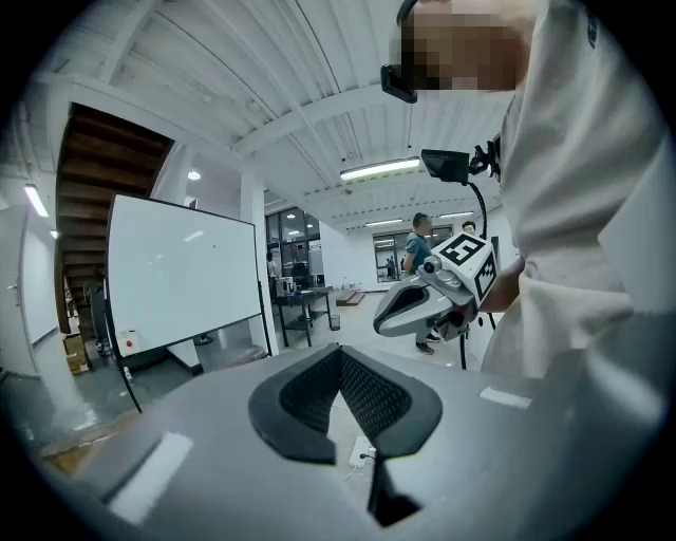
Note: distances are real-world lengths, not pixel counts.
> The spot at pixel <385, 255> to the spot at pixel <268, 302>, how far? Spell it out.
Three hundred eighty-six centimetres.
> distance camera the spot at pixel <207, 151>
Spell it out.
One hundred twenty-three centimetres.
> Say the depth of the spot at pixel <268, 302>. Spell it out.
One hundred ninety-three centimetres.
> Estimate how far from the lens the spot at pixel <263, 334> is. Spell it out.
One hundred seventy-five centimetres.
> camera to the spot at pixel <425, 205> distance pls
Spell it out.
Four hundred fourteen centimetres.
